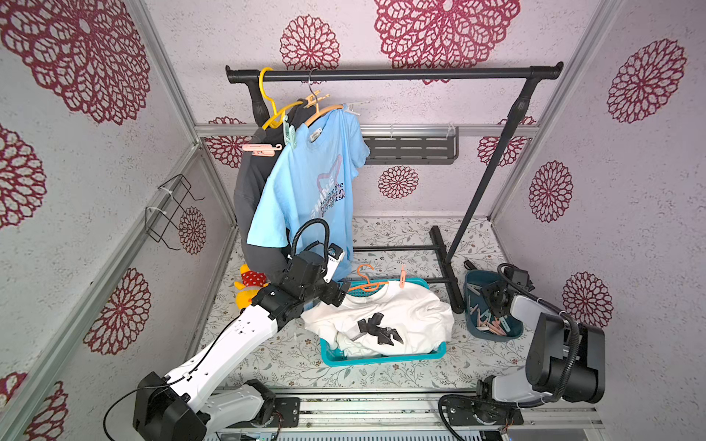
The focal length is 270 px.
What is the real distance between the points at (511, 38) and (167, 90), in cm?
100.4
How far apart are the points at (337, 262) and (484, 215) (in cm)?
90.1
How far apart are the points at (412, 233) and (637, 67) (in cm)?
77.5
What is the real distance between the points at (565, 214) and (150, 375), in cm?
113.6
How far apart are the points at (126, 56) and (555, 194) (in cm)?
129.7
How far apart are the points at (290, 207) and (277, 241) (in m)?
0.09
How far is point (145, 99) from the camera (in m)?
0.75
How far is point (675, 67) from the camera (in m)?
0.57
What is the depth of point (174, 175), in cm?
83.9
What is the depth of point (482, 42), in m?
0.77
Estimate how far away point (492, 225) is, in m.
1.27
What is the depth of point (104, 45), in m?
0.62
